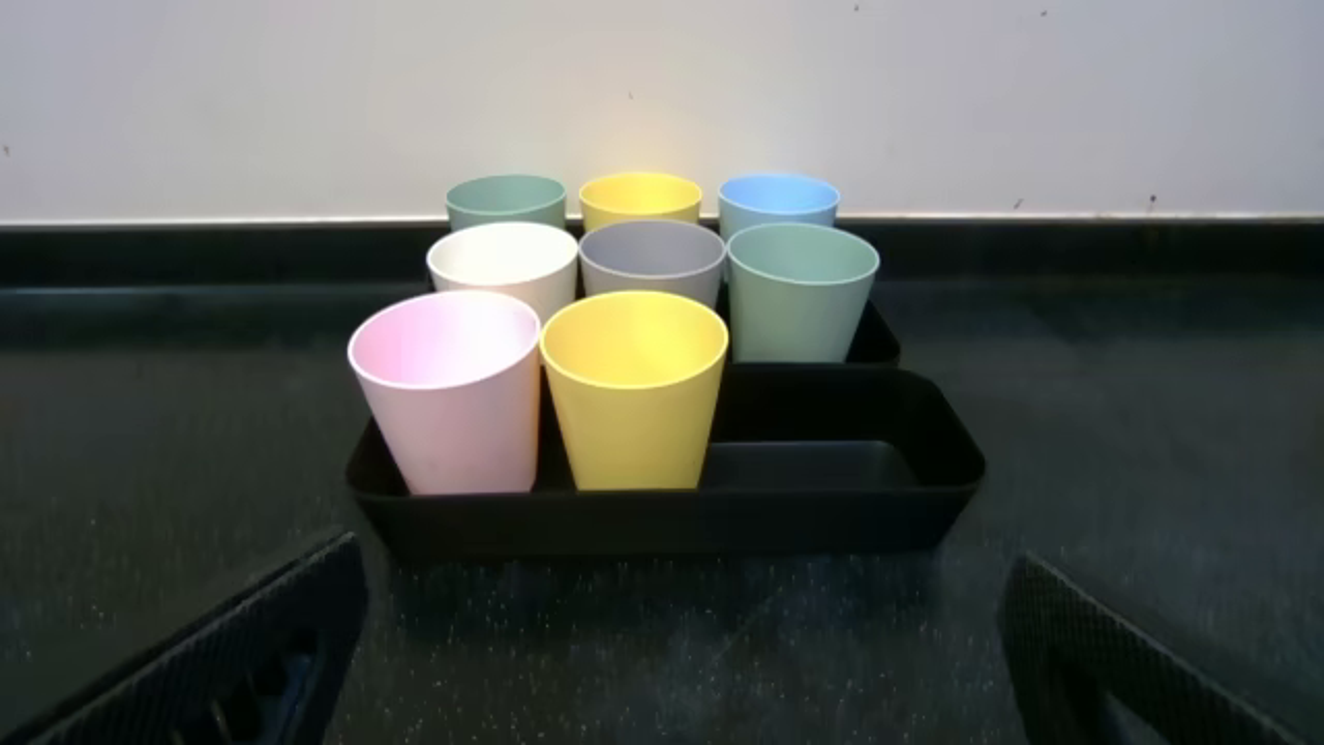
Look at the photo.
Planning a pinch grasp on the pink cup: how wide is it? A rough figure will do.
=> approximately 6 cm
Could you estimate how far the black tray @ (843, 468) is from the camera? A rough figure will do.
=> approximately 33 cm
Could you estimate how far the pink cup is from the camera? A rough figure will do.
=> approximately 30 cm
